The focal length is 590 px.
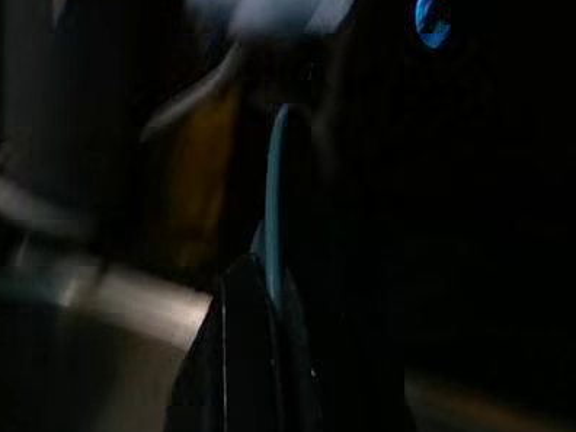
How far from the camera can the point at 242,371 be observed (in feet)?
0.249

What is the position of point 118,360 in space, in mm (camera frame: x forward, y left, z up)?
(441, 129, -110)

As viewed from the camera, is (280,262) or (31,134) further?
(31,134)

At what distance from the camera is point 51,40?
1.446 ft

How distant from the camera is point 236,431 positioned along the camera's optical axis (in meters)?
0.070

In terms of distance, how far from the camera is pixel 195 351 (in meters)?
0.086

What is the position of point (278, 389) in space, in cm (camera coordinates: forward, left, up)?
(7.4, 0.1, -2.1)

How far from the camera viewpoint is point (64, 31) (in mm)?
446

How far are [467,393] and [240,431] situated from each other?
1.104ft

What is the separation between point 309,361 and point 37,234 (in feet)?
1.499

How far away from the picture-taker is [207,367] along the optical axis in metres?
0.078

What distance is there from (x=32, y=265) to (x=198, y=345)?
428 millimetres

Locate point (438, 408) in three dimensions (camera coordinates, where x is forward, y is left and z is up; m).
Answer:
(0.370, -0.089, -0.115)

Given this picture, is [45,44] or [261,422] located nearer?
[261,422]

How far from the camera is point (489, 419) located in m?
0.361

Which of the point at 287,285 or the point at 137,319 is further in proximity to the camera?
the point at 137,319

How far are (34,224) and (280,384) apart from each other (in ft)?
1.484

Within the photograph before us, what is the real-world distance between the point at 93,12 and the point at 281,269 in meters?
0.436

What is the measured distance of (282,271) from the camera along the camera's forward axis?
0.091m

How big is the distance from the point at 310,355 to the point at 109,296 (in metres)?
0.388

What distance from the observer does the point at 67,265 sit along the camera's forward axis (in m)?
0.462
